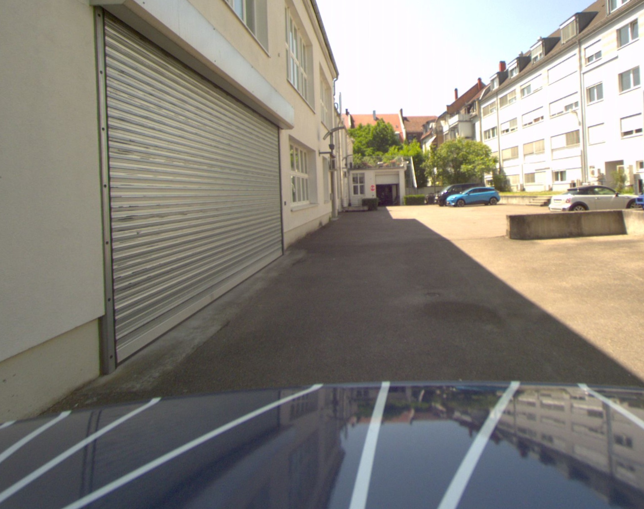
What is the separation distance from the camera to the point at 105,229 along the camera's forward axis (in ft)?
12.5

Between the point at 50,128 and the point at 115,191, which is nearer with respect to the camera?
the point at 50,128

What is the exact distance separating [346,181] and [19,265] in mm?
33220

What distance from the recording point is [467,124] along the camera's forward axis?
48447mm

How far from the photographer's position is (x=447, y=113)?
5920 cm

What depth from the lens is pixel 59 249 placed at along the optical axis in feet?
11.0

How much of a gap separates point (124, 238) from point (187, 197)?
4.26ft

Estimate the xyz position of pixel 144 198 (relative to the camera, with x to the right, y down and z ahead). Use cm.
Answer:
(-182, -63, 440)

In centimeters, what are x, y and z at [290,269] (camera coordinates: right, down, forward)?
(-62, 27, 908)

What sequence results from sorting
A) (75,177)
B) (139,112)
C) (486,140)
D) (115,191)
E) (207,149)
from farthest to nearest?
(486,140) → (207,149) → (139,112) → (115,191) → (75,177)

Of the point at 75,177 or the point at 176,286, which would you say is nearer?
the point at 75,177

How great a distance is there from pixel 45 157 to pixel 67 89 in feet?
2.00

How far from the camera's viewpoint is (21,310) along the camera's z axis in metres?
3.10

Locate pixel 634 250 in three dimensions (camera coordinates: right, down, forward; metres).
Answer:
(6.85, -0.03, 7.45)

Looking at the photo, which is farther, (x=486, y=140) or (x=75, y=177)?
(x=486, y=140)

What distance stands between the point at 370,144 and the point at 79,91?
2660 inches

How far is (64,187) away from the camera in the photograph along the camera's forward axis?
3.35 meters

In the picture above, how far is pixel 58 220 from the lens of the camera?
3330 millimetres

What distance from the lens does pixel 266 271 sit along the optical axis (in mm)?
8672

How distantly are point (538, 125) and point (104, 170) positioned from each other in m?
38.2

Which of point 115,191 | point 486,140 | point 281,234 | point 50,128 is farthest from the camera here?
point 486,140

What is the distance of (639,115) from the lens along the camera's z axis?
20354mm

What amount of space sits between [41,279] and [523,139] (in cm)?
4119
